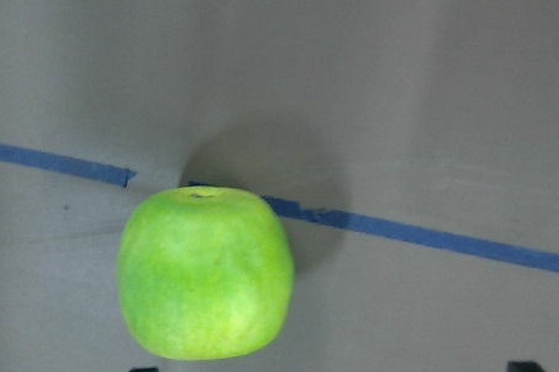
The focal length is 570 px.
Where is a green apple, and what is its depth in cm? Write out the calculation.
Pixel: (205, 264)
Opposite edges: (117, 273), (293, 273)
Size in the image = 293 - 117 = 176 px
Real size ≈ 7.7 cm
Depth = focal length × real size / size in the image = 570 × 7.7 / 176 = 24.9 cm
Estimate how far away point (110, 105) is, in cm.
28.8
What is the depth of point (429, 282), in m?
0.297
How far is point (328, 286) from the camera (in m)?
0.304
